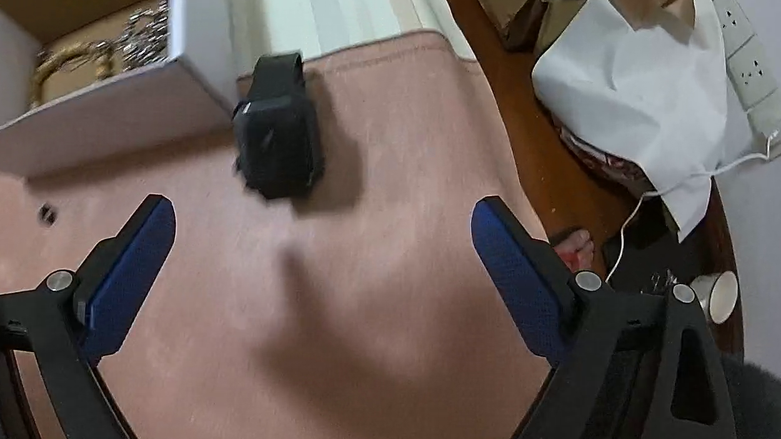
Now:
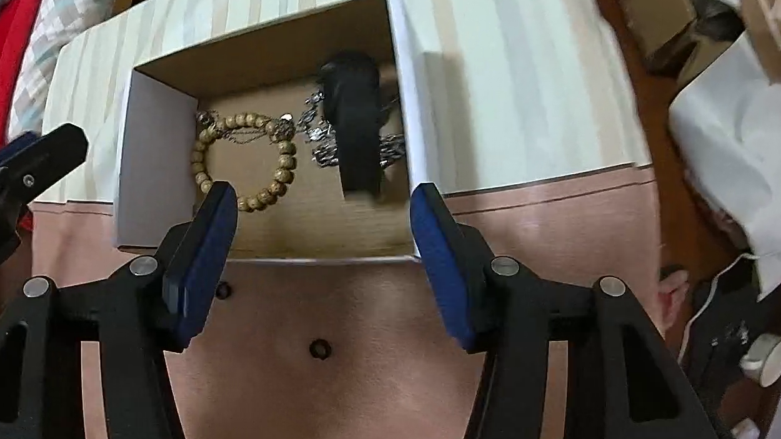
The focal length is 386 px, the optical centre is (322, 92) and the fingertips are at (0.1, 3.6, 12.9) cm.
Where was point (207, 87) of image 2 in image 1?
[48, 26]
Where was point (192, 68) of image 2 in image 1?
[28, 2]
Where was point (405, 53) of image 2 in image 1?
out of view
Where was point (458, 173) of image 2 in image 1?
[252, 56]
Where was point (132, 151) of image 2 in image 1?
out of view
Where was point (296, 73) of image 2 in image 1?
[122, 2]
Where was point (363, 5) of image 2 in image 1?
out of view
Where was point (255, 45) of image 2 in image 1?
out of view
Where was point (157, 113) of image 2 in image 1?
out of view
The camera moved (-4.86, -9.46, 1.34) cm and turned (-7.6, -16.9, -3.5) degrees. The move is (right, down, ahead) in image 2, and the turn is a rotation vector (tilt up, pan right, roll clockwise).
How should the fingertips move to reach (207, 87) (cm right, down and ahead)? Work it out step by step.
Same point in image 1: (48, 26)
Lens distortion: too large to triangulate
Depth: about 26.7 cm
Right of the camera: about -8.2 cm
Down from the camera: about -0.4 cm
From the fingertips = (right, down, depth) - fingertips = (-8.2, -0.4, 26.7) - (0.1, 3.6, 12.9) = (-8.3, -4.0, 13.8) cm
Would the fingertips close on that exact spot? no
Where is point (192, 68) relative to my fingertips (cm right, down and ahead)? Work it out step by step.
Same point in image 1: (28, 2)
Lens distortion: too large to triangulate
Depth: about 23.9 cm
Right of the camera: about -8.4 cm
Down from the camera: about -1.6 cm
From the fingertips = (right, down, depth) - fingertips = (-8.4, -1.6, 23.9) - (0.1, 3.6, 12.9) = (-8.5, -5.2, 11.0) cm
Would the fingertips close on that exact spot? no
